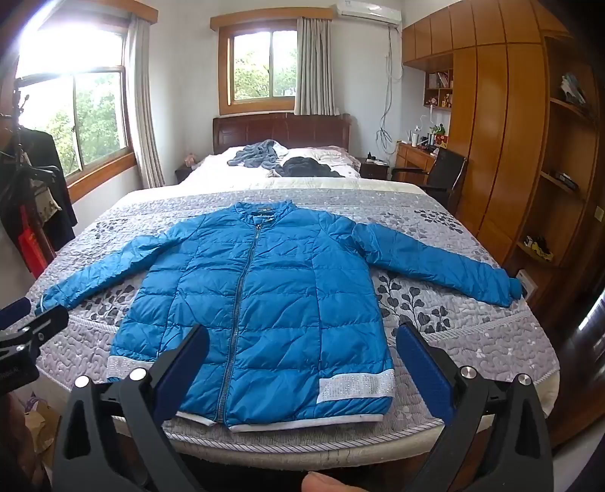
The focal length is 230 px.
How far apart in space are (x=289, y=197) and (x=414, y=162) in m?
2.302

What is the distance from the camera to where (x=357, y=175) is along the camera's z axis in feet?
7.014

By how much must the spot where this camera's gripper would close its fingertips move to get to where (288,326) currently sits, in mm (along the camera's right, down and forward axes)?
(-22, 65, 195)

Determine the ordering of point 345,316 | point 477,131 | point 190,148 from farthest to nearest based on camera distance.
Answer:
1. point 190,148
2. point 477,131
3. point 345,316

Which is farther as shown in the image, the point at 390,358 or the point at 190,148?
the point at 190,148

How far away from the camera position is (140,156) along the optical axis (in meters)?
1.691

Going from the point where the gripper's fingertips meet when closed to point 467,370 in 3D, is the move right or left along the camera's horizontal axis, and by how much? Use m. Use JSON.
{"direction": "right", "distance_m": 0.061}

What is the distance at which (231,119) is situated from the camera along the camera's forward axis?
100.71 inches

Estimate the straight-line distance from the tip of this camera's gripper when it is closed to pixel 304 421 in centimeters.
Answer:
17.4

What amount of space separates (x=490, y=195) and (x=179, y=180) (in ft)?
10.876

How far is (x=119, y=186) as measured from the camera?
5.128 ft

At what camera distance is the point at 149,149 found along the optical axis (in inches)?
70.09

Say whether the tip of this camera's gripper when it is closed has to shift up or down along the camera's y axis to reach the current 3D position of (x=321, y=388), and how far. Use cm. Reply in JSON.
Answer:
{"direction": "down", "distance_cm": 12.5}

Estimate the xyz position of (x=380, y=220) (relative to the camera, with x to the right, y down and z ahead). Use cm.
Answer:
(22.4, -10.2, 63.5)

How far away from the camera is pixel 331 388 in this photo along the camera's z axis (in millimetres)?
247

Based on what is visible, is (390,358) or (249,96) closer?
(390,358)

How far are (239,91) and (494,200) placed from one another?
315.2 cm

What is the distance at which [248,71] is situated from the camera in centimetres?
229.1

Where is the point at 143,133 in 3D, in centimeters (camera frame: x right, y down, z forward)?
(-155.9, -120.3, 162.7)

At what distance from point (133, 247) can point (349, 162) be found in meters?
2.395

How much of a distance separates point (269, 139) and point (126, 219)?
2502 mm

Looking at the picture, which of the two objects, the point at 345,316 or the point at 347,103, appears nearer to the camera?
the point at 345,316

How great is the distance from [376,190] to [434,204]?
237 millimetres

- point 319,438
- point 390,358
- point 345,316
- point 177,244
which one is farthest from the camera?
point 177,244

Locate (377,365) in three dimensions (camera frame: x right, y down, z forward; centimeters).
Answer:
(9.9, 14.4, 27.1)

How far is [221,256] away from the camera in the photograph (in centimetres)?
46.3

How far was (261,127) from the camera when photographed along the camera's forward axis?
2.637 m
